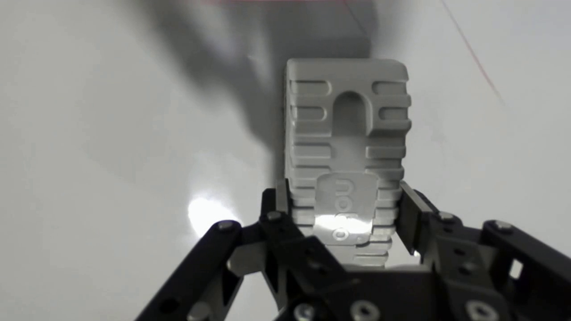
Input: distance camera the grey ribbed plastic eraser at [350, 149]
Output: ~145 millimetres
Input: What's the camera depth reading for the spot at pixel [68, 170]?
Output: ~176 millimetres
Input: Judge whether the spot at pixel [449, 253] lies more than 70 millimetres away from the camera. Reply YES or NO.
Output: YES
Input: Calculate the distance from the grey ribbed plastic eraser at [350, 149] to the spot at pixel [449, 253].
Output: ~64 millimetres
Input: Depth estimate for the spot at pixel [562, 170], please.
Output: ~254 millimetres
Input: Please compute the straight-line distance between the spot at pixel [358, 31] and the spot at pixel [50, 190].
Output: ~200 millimetres
